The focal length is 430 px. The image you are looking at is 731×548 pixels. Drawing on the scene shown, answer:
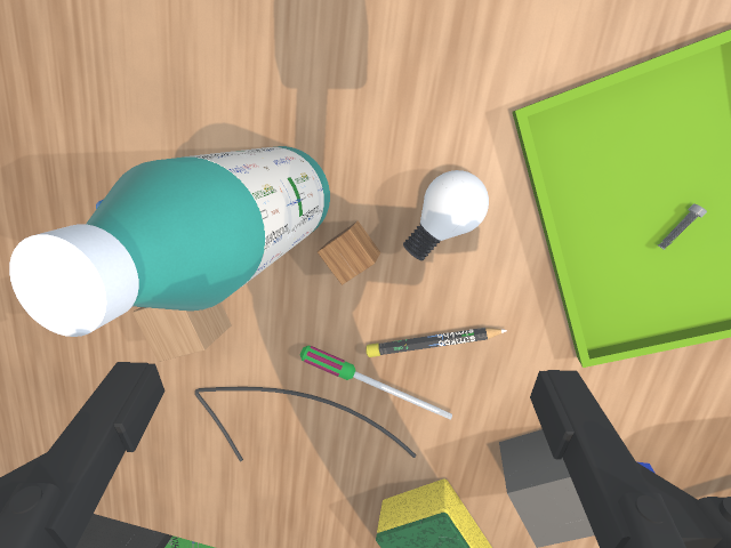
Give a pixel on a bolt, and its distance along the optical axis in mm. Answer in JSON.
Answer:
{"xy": [683, 225], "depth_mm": 238}

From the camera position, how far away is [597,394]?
0.945ft

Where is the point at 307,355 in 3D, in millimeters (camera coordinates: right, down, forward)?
(-41, 58, 306)

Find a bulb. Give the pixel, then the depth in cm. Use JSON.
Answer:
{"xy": [448, 211], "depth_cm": 23.2}

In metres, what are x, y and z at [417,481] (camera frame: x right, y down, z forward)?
(0.041, 0.164, 0.339)

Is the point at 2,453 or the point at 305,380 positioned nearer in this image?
the point at 305,380

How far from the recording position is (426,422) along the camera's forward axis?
32.0 centimetres

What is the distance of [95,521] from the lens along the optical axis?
1235mm

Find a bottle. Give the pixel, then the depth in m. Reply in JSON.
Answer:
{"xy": [171, 238], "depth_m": 0.140}

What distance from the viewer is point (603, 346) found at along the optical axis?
0.898ft

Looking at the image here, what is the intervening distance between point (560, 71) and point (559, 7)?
3.1cm

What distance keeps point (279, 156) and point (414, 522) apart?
0.876 feet

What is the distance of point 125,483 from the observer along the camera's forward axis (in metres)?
0.402

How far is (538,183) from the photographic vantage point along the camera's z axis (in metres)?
0.240

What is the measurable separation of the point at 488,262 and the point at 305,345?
0.471ft

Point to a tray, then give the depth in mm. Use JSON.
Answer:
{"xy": [632, 195], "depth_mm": 243}

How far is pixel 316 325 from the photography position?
0.310m

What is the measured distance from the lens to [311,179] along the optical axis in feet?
0.807

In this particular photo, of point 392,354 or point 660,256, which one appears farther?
point 392,354

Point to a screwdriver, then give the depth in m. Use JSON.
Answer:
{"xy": [351, 372], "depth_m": 0.305}

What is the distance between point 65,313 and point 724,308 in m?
0.325

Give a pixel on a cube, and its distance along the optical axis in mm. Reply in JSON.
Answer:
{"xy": [350, 252], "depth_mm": 260}
